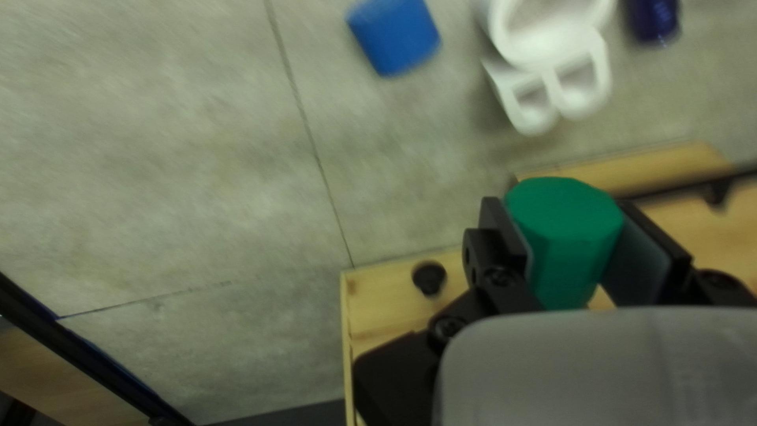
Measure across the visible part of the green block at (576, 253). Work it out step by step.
Actual size ≈ 4.8 cm
Endpoints: (553, 177), (590, 297)
Apparent size = √((590 - 553)² + (297 - 177)²) = 126 px
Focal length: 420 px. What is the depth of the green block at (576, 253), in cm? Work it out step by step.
Distance = focal length · actual size / apparent size = 420 · 4.8 / 126 = 16.0 cm
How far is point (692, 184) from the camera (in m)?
0.273
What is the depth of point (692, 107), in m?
0.332
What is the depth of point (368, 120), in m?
0.312
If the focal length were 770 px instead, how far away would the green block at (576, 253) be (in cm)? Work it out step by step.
Distance = focal length · actual size / apparent size = 770 · 4.8 / 126 = 29.3 cm
